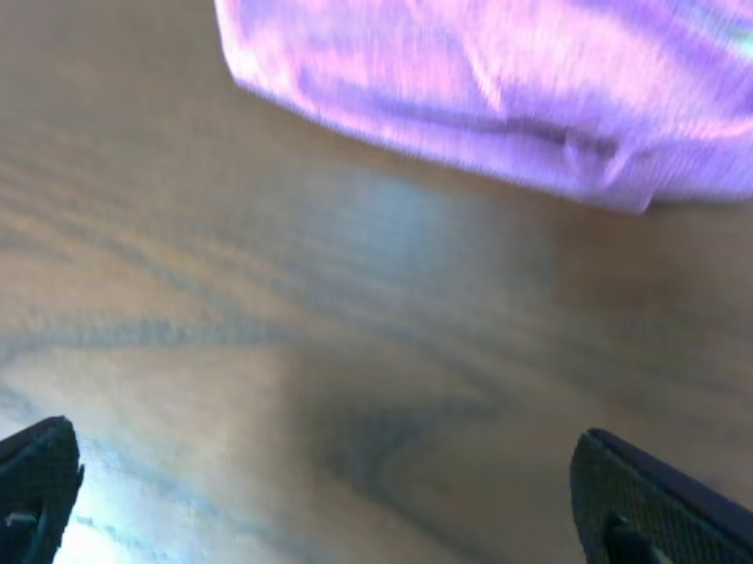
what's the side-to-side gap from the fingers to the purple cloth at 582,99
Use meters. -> From here, 0.092 meters to the right.
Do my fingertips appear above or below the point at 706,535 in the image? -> The fingertips appear above the point at 706,535 in the image.
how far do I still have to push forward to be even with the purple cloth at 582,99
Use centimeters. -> About 11.9 centimeters.
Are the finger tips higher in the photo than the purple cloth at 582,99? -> No.
